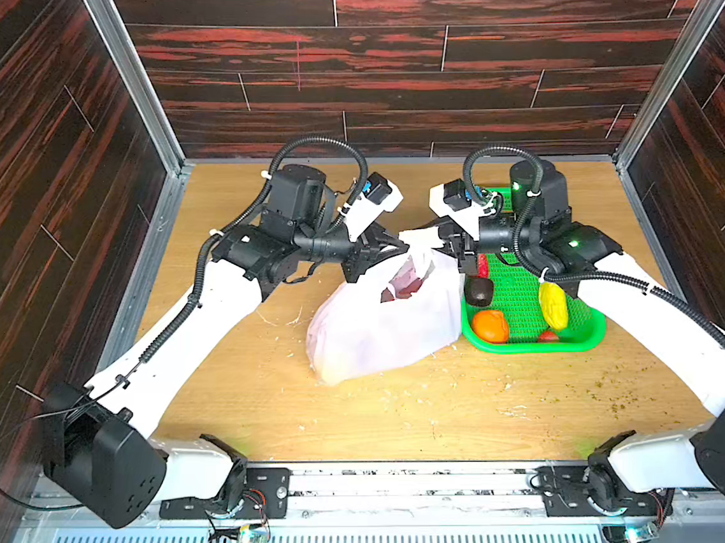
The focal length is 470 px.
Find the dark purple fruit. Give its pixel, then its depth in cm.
(478, 292), 92.6 cm
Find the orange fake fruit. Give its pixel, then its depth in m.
(491, 326), 0.867 m
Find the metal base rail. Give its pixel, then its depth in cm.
(353, 503), 75.5 cm
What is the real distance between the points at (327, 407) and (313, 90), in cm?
67.0
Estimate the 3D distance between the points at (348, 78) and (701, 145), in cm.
75.7
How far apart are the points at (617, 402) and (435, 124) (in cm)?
69.8
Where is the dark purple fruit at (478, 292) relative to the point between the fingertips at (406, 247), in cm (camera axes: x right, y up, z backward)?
15.7, -11.0, -22.4
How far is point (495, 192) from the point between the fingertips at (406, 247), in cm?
16.7
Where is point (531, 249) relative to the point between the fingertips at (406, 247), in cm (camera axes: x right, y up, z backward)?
15.2, 0.7, 10.7
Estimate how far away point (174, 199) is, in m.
1.179
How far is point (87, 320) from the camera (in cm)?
91.0
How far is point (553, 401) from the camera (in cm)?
84.7
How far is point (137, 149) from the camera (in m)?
1.110
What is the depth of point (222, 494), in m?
0.652
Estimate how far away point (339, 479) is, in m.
0.777
